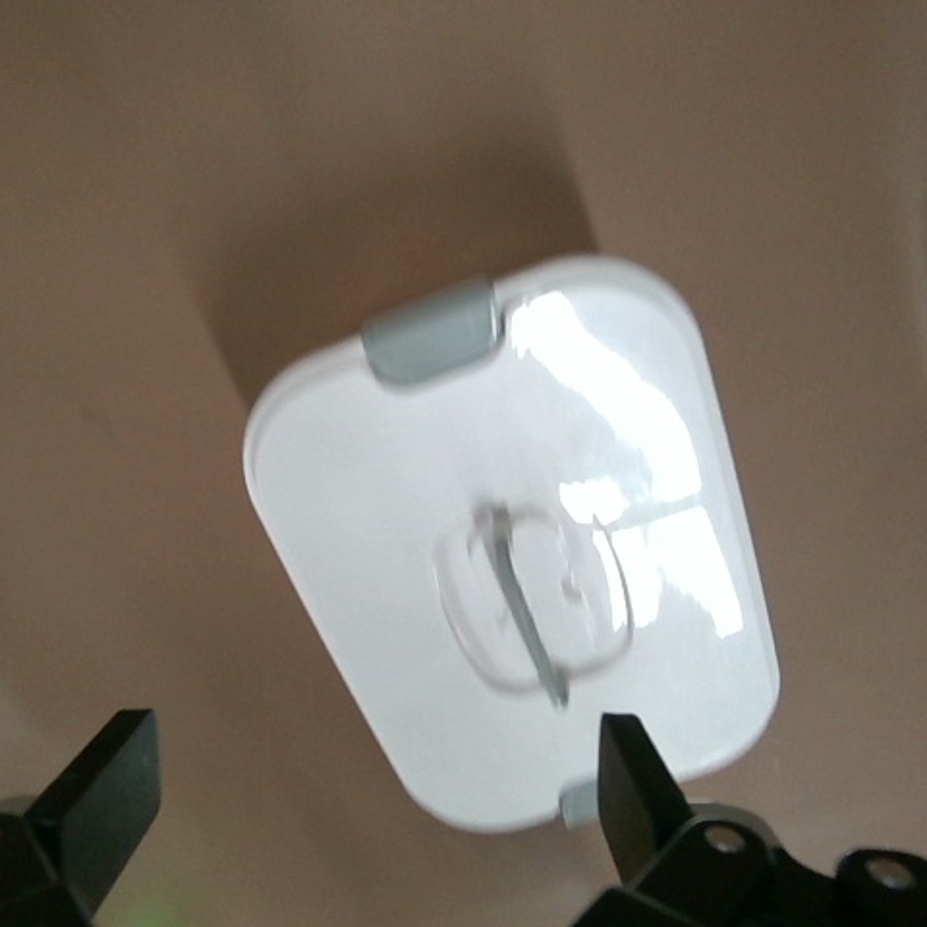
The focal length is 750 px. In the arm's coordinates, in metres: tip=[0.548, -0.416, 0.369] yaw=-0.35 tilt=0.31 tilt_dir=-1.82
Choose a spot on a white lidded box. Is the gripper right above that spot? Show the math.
White lidded box: pixel (516, 561)
Going straight down, the gripper lands at: (388, 426)
Error right in the picture ≈ 0.065 m
Error up in the picture ≈ -0.077 m
Picture right, in the arm's axes = (cos(yaw), sin(yaw)) = (cos(-0.35), sin(-0.35)) = (0.939, -0.343)
Picture up, in the arm's axes = (-sin(yaw), cos(yaw)) = (0.343, 0.939)
Move = error right × picture right + error up × picture up = 0.065 × (0.939, -0.343) + (-0.077) × (0.343, 0.939) = (0.035, -0.095) m
New position = tip + move = (0.548, -0.416) + (0.035, -0.095) = (0.583, -0.511) m
Length of the move = √(0.035² + (-0.095)²) = 0.101 m
Lined up (within 0.02 m)? 0.101 ≥ 0.02, so no
